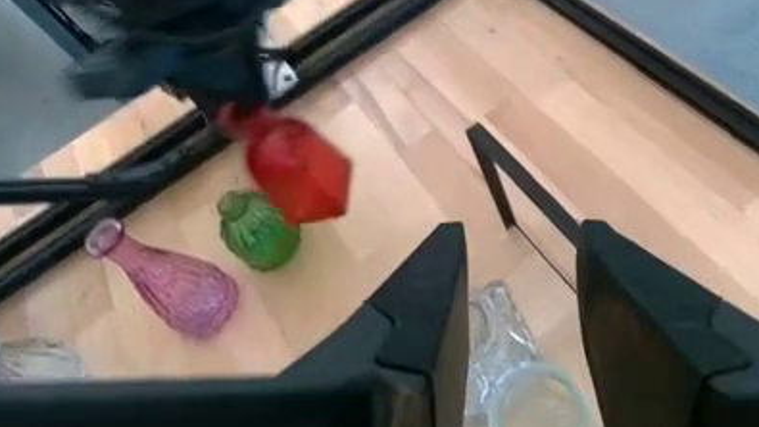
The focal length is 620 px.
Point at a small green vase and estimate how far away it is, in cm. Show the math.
Location: (258, 233)
Edge pixels: (221, 197), (288, 261)
Size in pixels = √((288 − 221)² + (261 − 197)²) = 93 px
Physical size ≈ 8.8 cm
Distance from the camera = focal length × physical size / size in pixels = 620 × 8.8 / 93 = 58.7 cm
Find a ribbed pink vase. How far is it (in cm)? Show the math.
Location: (187, 289)
Edge pixels: (85, 243), (230, 315)
Size in pixels = √((230 − 85)² + (315 − 243)²) = 162 px
Physical size ≈ 14.7 cm
Distance from the camera = focal length × physical size / size in pixels = 620 × 14.7 / 162 = 56.3 cm
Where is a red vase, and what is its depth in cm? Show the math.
Location: (296, 164)
Edge pixels: (250, 114), (340, 215)
Size in pixels = √((340 − 250)² + (215 − 114)²) = 135 px
Physical size ≈ 9.7 cm
Distance from the camera = focal length × physical size / size in pixels = 620 × 9.7 / 135 = 44.5 cm
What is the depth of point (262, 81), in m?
0.416
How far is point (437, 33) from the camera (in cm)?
74.7
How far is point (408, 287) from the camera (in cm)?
8.0
